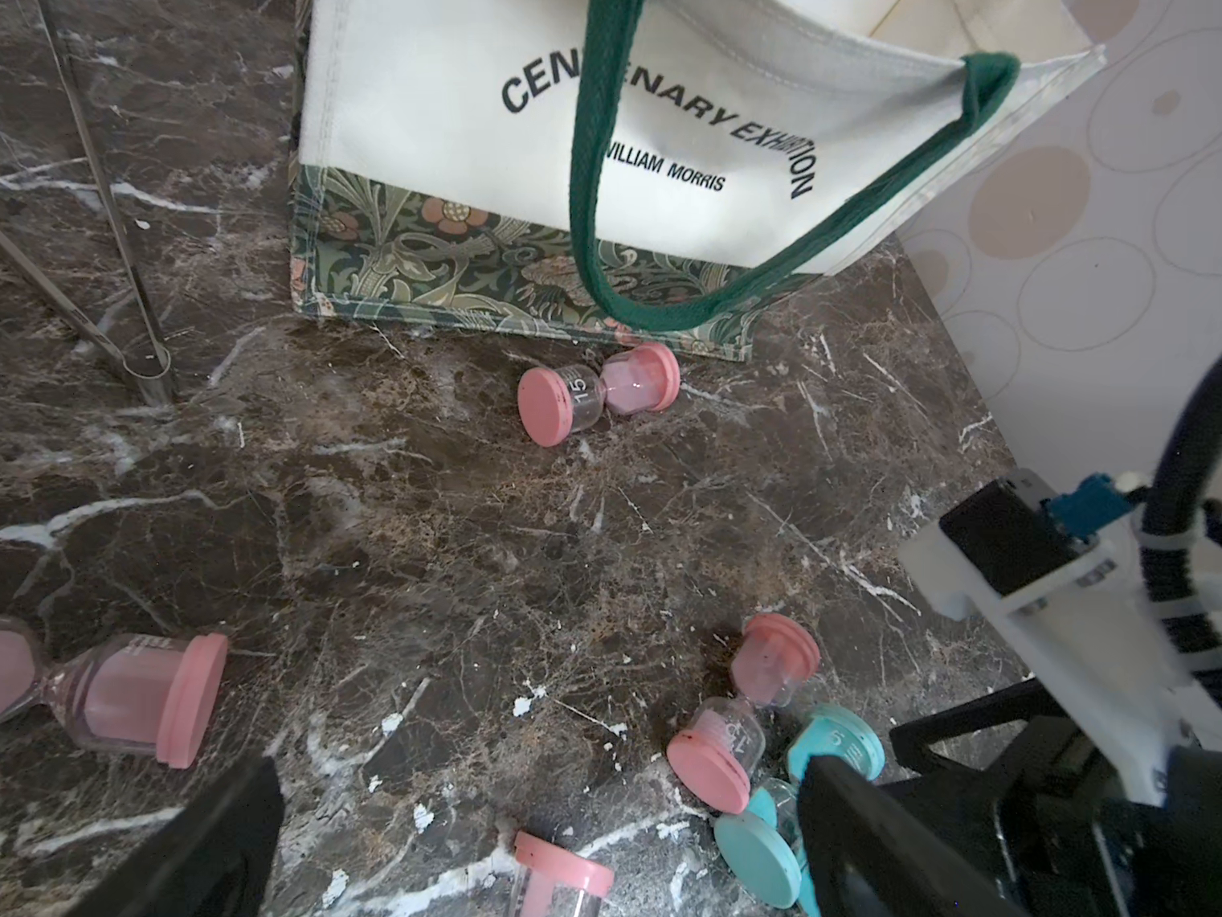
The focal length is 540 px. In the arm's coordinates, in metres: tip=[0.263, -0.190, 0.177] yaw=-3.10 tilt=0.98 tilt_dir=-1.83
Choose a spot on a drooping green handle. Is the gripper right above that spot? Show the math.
Drooping green handle: at (981, 82)
Where the gripper would land: (381, 769)
Offset right in the picture ≈ 0.168 m
Offset up in the picture ≈ 0.227 m
Picture right, in the arm's axes = (cos(yaw), sin(yaw)) = (cos(-3.10), sin(-3.10)) = (-0.999, -0.042)
Picture up, in the arm's axes = (-sin(yaw), cos(yaw)) = (0.042, -0.999)
Move = offset right × picture right + offset up × picture up = 0.168 × (-0.999, -0.042) + 0.227 × (0.042, -0.999) = (-0.158, -0.234) m
Target = tip + move = (0.263, -0.190) + (-0.158, -0.234) = (0.105, -0.424) m
Length of the move = √((-0.158)² + (-0.234)²) = 0.282 m
Lined up (within 0.02 m)? 0.282 ≥ 0.02, so no
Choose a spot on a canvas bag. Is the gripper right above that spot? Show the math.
Canvas bag: at (762, 122)
Where the gripper would land: (381, 769)
Offset right in the picture ≈ 0.104 m
Offset up in the picture ≈ 0.234 m
Picture right, in the arm's axes = (cos(yaw), sin(yaw)) = (cos(-3.10), sin(-3.10)) = (-0.999, -0.042)
Picture up, in the arm's axes = (-sin(yaw), cos(yaw)) = (0.042, -0.999)
Move = offset right × picture right + offset up × picture up = 0.104 × (-0.999, -0.042) + 0.234 × (0.042, -0.999) = (-0.094, -0.238) m
Target = tip + move = (0.263, -0.190) + (-0.094, -0.238) = (0.169, -0.428) m
Length of the move = √((-0.094)² + (-0.238)²) = 0.256 m
Lined up (within 0.02 m)? 0.256 ≥ 0.02, so no
